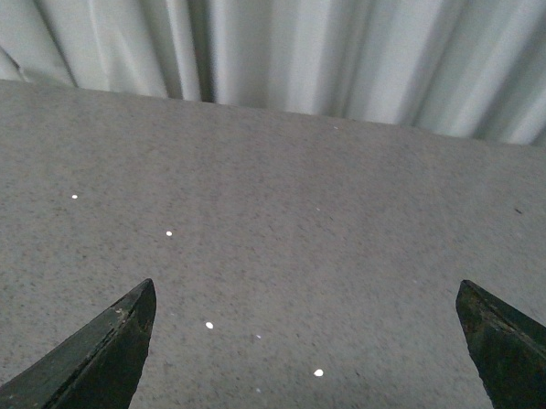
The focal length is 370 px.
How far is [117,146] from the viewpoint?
19.42 inches

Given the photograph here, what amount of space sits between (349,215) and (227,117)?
24.9 centimetres

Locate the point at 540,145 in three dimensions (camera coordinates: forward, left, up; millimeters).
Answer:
(596, -437, 97)

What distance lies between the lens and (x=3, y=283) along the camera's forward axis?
34.6 centimetres

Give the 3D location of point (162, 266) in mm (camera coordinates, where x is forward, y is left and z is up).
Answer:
(371, 113, -64)

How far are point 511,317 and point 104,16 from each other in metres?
0.586

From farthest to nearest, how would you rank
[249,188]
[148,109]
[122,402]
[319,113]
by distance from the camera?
1. [319,113]
2. [148,109]
3. [249,188]
4. [122,402]

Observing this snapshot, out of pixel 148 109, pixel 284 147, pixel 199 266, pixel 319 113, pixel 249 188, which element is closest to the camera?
pixel 199 266

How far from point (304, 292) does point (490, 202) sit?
0.949ft

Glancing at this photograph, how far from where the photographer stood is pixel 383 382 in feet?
1.018

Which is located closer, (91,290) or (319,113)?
(91,290)

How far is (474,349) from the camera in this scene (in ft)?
0.301

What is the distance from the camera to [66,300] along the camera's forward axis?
13.37 inches

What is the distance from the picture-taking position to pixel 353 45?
0.552 m

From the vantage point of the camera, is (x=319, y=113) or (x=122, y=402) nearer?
(x=122, y=402)

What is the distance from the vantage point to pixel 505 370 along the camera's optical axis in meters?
0.081

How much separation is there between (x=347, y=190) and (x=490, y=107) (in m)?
0.293

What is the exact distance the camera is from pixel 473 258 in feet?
1.338

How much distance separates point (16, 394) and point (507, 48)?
0.603 meters

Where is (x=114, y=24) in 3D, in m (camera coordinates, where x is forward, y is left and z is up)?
(0.510, 0.224, 0.255)

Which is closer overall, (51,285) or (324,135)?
(51,285)

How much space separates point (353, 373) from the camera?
1.027ft

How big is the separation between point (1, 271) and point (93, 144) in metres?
0.206
